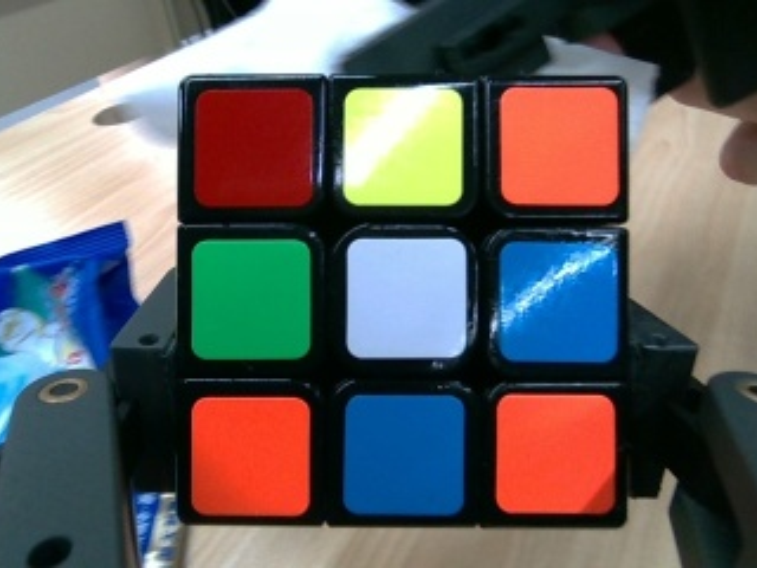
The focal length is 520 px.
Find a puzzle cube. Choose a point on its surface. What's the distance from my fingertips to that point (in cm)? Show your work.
Where the fingertips would meet: pixel (366, 293), depth ≈ 11.2 cm
Puzzle cube: pixel (405, 304), depth ≈ 7.0 cm
Forward = object depth − fingertip depth = 7.0 − 11.2 = -4.2 cm
Right of the fingertips ≈ 0.2 cm
Down from the fingertips ≈ 0.1 cm
Straight-line distance = √(forward² + right² + down²) = √((-4.2)² + 0.2² + 0.1²) = 4.2 cm
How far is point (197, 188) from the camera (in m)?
0.07
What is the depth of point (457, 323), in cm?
6.9
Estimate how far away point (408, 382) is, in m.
0.07
